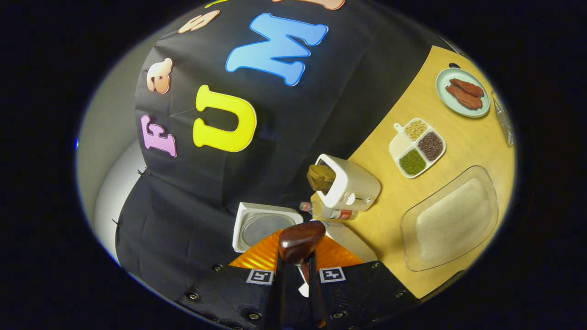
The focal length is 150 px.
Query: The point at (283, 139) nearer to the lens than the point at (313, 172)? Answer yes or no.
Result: No.
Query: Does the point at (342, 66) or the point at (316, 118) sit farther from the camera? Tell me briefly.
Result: Probably the point at (316, 118).
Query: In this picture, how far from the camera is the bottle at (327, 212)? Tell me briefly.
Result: Estimated at 43.2 cm.
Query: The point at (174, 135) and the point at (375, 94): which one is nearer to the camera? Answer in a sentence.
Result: Pretty sure it's the point at (375, 94).
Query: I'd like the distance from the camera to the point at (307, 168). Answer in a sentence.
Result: I'd say 70.1 cm.
